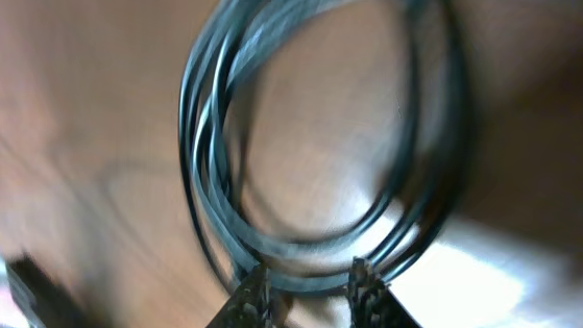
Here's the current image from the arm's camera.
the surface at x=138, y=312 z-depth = 25.8 centimeters
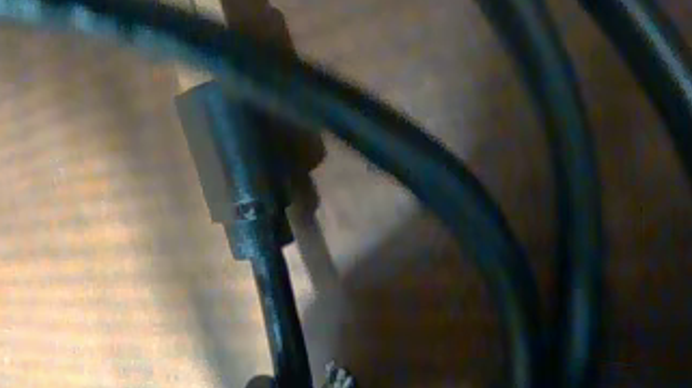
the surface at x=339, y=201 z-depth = 8.9 centimeters
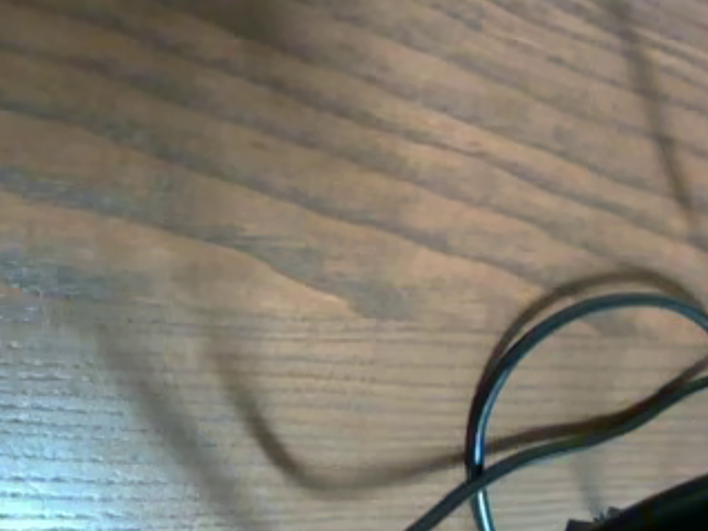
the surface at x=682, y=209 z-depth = 25.3 centimeters
